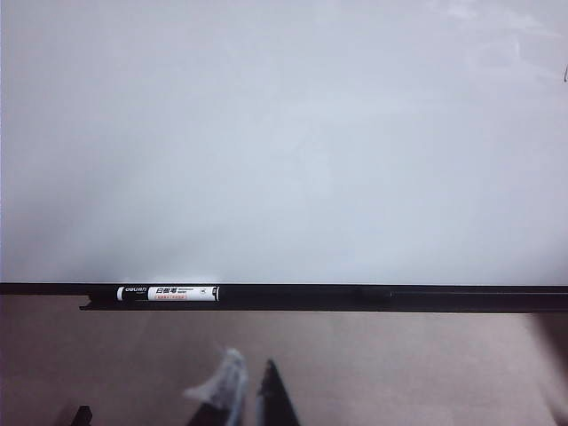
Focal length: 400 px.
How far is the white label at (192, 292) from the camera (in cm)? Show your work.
True size ≈ 7.2 cm
Endpoints: (148, 292), (217, 293)
Size in the image = √((217 - 148)² + (293 - 292)²) = 69 px
Distance from the camera = focal length · true size / size in the image = 400 · 7.2 / 69 = 41.7 cm
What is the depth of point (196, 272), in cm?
44.5
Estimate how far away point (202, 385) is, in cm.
108.3
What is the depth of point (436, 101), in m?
0.34
